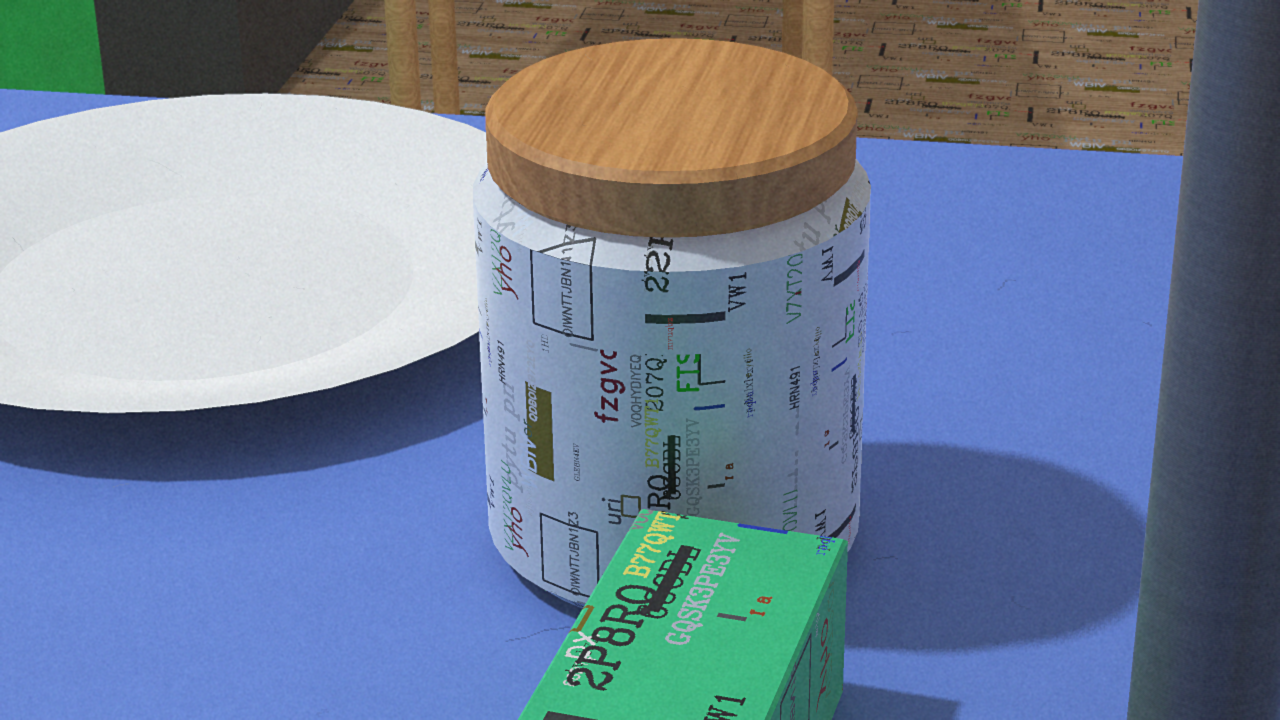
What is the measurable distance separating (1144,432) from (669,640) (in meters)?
0.196

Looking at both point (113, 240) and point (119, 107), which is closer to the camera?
point (113, 240)

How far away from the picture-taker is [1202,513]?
1.093 ft

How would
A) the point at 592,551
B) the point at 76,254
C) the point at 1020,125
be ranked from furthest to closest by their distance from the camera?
1. the point at 1020,125
2. the point at 76,254
3. the point at 592,551

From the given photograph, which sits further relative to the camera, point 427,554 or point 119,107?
point 119,107

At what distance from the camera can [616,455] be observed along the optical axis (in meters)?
0.518

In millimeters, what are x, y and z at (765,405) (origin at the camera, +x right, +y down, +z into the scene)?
(27, 10, 515)

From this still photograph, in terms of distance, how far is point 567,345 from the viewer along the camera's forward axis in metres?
0.510

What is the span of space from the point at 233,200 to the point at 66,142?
58mm

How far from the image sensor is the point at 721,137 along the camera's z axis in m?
0.506

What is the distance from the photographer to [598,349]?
0.507m

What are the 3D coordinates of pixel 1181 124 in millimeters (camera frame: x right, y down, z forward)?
(608, -264, 2717)

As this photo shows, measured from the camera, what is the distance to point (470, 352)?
66.0cm

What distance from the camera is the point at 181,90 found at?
272.5 centimetres

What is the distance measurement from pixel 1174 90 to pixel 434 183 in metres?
2.200

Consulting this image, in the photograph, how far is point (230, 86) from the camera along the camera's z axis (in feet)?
8.896

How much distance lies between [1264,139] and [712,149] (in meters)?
0.205
